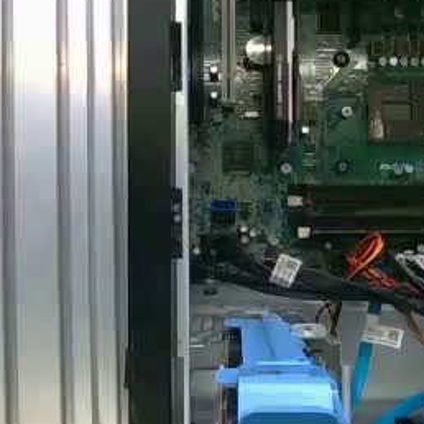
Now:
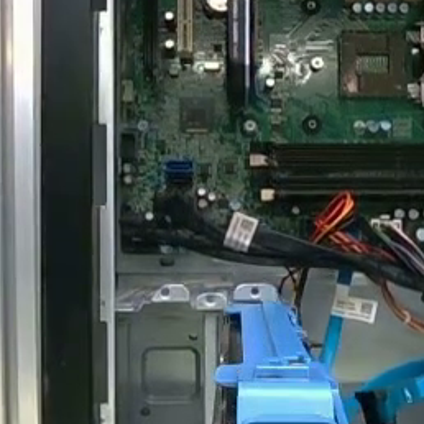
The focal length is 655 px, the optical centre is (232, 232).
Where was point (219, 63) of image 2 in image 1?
[258, 111]
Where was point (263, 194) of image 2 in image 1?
[300, 232]
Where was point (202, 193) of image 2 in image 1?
[244, 230]
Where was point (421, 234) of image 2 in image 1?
out of view
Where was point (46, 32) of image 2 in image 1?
[132, 110]
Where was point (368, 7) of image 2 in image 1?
[393, 60]
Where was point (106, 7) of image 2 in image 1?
[181, 87]
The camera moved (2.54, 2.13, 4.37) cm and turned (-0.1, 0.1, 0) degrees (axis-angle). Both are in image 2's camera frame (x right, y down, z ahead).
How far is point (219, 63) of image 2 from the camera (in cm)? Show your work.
Same point in image 1: (258, 111)
Lens distortion: small
Corrected for the turn = (258, 111) rotated by (0.1, -0.1, 0) degrees = (257, 110)
Disparity in y = 110 − 63 = 47 px
Pixels from centre = 110 − 232 = -122 px
Depth = (focal length × move down − pixels from centre × move ahead) ÷ disparity = (655 × 2.13 − (-122) × 4.37) ÷ 47 = (1395.15 − (-533.14)) ÷ 47 = 1928.29 ÷ 47 = 41.0 cm
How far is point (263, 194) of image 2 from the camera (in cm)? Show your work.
Same point in image 1: (300, 232)
Lens distortion: small
Corrected for the turn = (300, 232) rotated by (0.1, -0.1, 0) degrees = (299, 231)
Disparity in y = 231 − 194 = 37 px
Pixels from centre = 231 − 232 = -1 px
Depth = (focal length × move down − pixels from centre × move ahead) ÷ disparity = (655 × 2.13 − (-1) × 4.37) ÷ 37 = (1395.15 − (-4.37)) ÷ 37 = 1399.52 ÷ 37 = 37.8 cm
